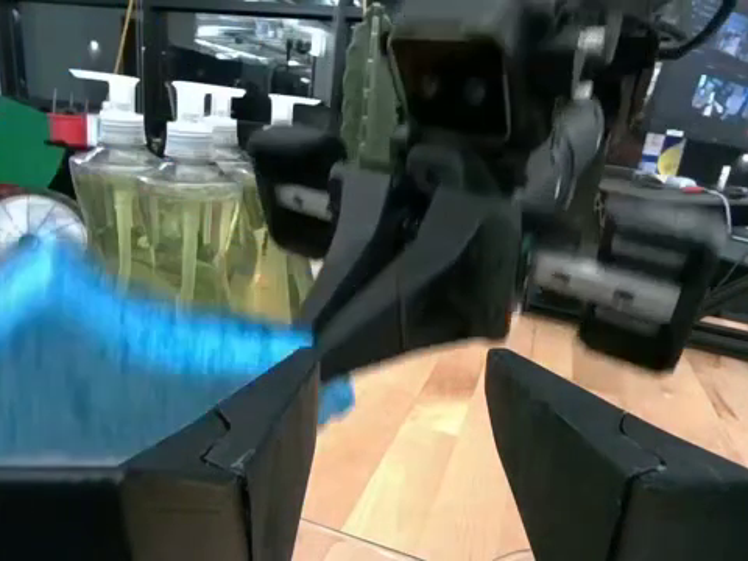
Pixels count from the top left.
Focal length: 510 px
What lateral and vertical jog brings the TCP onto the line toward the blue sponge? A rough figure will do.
8 centimeters to the left, then 0 centimeters down
